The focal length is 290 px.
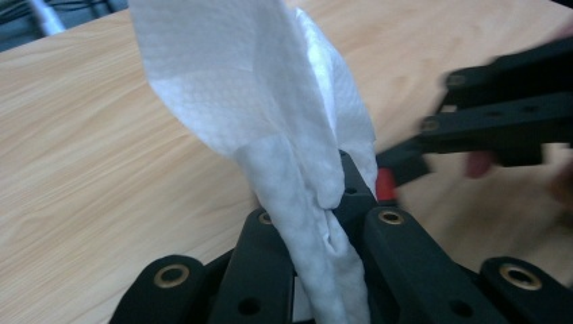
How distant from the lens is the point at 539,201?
6.91 inches

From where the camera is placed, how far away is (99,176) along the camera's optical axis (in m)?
0.185

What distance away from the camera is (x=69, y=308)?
0.142 metres

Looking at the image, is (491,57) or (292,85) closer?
(292,85)

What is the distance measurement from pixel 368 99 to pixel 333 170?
0.161 m

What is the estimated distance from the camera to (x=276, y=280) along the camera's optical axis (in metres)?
0.057

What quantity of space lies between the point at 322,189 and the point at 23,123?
0.790ft

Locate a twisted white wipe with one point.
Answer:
(270, 110)

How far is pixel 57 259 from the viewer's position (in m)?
0.155

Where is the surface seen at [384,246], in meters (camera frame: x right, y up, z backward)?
(0.022, -0.019, -0.064)

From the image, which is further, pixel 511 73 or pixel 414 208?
pixel 414 208

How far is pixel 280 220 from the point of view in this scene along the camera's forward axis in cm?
6.7

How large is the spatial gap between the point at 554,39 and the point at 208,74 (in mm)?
120

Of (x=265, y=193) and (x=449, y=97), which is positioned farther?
(x=449, y=97)

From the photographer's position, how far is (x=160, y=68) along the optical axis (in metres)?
0.084

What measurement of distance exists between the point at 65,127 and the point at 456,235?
0.265 metres

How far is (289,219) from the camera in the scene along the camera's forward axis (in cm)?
6.7

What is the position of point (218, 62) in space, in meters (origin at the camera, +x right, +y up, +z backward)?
(-0.019, 0.028, -0.083)
